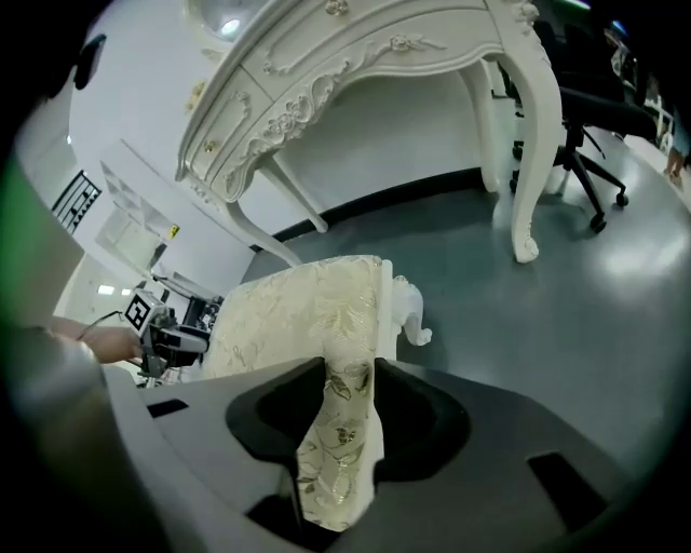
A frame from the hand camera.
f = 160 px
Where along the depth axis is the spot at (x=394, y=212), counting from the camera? ~80.9 centimeters
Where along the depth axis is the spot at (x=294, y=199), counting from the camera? ~83.8 centimeters
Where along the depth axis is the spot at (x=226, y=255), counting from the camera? ~144.5 centimeters
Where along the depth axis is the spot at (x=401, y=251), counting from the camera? ~66.3 centimeters
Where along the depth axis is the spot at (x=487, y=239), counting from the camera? ~47.5 centimeters
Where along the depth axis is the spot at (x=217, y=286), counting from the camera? ~138.3 centimeters
